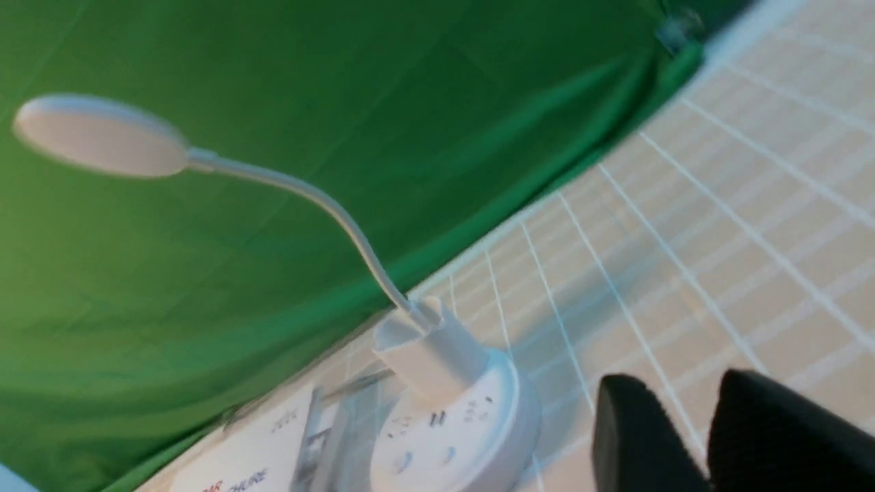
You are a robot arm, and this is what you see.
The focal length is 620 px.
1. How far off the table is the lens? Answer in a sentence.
It's 27.5 cm up.
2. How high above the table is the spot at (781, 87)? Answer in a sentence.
Its height is 0.0 cm.
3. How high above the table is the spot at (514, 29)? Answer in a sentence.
Its height is 14.3 cm.
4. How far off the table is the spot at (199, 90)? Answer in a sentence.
It's 29.2 cm up.
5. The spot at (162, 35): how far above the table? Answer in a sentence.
Its height is 34.7 cm.
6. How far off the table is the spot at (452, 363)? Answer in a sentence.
It's 5.3 cm up.
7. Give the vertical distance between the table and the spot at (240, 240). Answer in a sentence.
It's 16.2 cm up.
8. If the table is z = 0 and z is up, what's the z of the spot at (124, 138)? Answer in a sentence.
Its height is 29.2 cm.
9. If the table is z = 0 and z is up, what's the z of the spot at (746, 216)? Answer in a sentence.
It's 0.0 cm up.
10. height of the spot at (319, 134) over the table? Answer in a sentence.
Its height is 18.9 cm.
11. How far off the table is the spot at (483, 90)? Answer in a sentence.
Its height is 11.6 cm.
